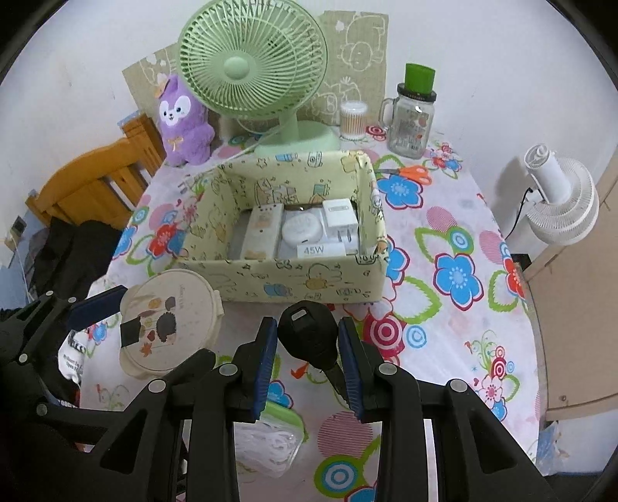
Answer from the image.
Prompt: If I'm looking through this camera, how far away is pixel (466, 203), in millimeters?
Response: 336 mm

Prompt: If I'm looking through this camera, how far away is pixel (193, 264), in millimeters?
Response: 204 mm

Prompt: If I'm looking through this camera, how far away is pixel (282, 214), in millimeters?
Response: 321 mm

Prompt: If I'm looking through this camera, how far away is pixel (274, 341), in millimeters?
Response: 106 mm

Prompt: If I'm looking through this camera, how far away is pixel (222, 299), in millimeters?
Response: 279 mm

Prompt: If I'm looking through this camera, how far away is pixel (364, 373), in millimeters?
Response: 76 mm

